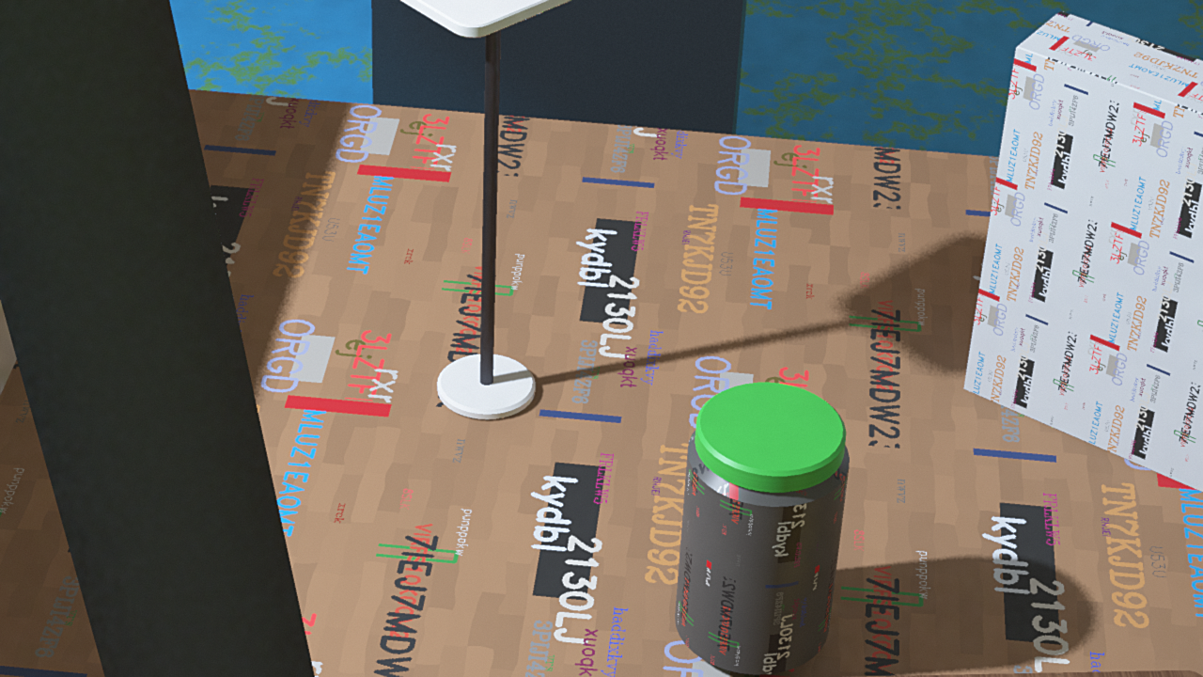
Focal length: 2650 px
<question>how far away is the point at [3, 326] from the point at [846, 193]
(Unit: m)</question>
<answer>0.61</answer>
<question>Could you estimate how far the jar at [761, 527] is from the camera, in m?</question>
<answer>1.42</answer>
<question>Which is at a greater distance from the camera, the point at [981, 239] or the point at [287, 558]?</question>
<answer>point at [981, 239]</answer>
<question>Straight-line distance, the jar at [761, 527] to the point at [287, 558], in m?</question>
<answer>0.48</answer>
